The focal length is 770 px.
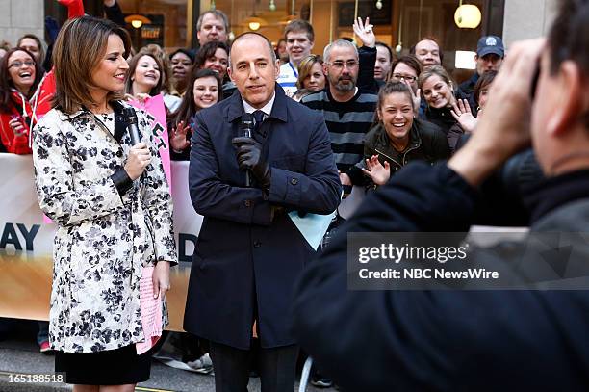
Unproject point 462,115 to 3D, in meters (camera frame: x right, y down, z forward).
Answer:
(1.12, -0.54, 5.12)

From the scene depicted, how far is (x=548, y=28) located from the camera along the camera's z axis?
110 centimetres

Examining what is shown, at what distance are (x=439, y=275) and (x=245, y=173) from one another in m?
2.38

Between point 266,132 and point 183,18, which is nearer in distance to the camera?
point 266,132

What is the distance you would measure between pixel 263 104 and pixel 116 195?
0.84 meters

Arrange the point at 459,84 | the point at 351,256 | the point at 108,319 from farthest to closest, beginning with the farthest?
the point at 459,84 → the point at 108,319 → the point at 351,256

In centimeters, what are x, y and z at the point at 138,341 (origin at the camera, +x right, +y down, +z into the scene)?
(-73, 68, 360)

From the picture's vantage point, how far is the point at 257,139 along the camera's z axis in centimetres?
369

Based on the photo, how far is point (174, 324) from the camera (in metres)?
5.26

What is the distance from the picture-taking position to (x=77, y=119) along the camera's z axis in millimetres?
3578

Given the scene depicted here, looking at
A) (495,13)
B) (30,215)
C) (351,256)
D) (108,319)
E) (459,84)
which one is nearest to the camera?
(351,256)

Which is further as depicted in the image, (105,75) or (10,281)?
(10,281)

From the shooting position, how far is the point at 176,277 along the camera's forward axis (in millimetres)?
5223

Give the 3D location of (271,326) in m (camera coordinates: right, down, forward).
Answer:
(-0.11, 0.62, 3.62)

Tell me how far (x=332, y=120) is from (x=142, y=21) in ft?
22.1

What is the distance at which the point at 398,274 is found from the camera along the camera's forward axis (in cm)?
127

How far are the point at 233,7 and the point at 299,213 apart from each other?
8.17m

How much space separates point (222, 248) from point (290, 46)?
377 centimetres

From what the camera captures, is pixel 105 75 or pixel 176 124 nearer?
pixel 105 75

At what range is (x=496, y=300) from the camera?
1.08m

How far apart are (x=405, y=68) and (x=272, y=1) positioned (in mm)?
5225

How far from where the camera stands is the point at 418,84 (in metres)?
6.16

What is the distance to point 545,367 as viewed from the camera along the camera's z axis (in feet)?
3.30
